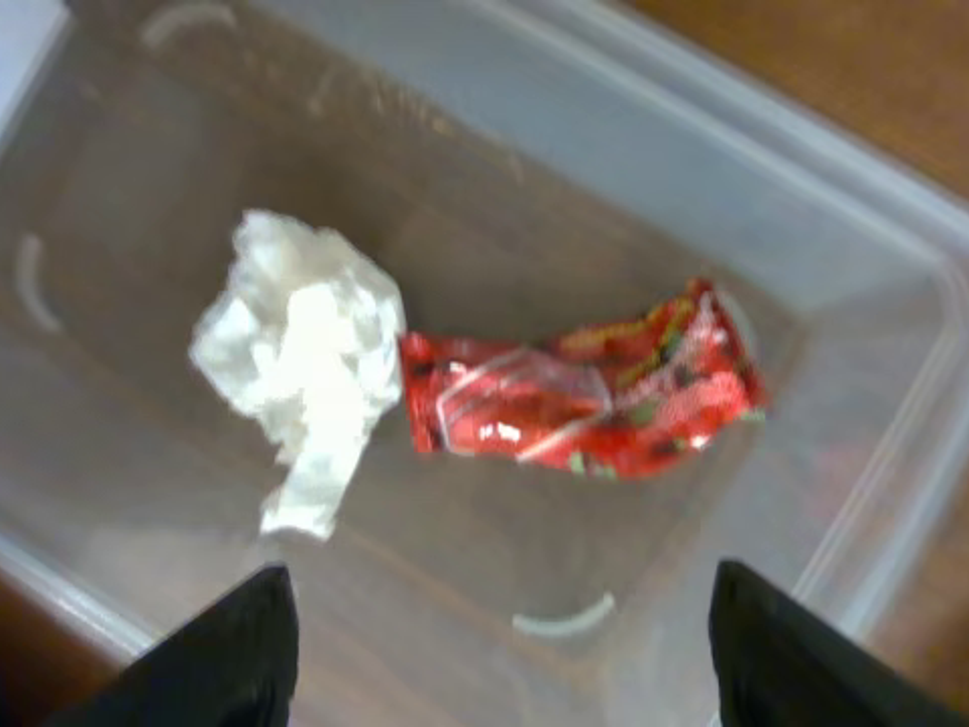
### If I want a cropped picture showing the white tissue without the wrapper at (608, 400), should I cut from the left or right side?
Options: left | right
right

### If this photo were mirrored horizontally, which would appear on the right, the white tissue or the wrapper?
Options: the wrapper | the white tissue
the white tissue

